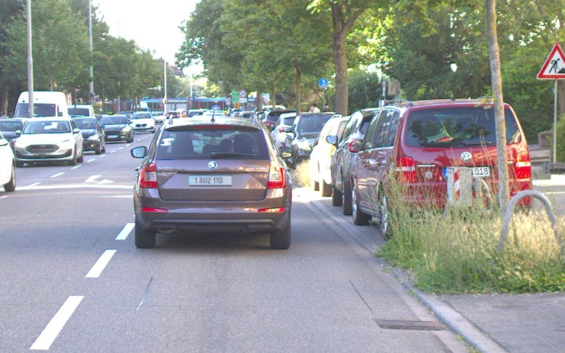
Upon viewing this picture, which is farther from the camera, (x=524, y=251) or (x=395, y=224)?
(x=395, y=224)

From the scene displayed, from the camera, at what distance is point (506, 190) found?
15.5 metres

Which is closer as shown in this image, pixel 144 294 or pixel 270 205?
pixel 144 294

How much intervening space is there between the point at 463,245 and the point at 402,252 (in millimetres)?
3021

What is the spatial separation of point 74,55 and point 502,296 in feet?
218

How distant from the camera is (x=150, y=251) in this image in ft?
58.1

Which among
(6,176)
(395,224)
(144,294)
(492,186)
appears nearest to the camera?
(144,294)

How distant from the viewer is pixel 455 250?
14.2 meters

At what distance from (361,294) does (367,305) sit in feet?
2.72

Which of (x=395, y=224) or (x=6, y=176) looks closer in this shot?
(x=395, y=224)

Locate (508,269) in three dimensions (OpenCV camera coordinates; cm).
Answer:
(190, 77, 1391)

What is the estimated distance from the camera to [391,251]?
17.4 m

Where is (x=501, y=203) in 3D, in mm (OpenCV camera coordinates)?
(2296, 276, 17320)

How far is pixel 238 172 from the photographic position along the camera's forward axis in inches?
663

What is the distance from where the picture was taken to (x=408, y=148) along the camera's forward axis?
18945 millimetres

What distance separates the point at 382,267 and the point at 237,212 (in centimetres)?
158

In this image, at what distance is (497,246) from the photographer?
1400 cm

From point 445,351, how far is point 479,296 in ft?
9.57

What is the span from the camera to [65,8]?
3051 inches

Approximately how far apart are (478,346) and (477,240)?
2930 millimetres

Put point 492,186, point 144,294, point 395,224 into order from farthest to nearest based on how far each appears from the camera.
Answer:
1. point 395,224
2. point 492,186
3. point 144,294

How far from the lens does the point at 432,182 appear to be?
1858cm

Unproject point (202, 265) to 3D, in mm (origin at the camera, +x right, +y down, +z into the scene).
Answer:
(-804, 883, 16504)
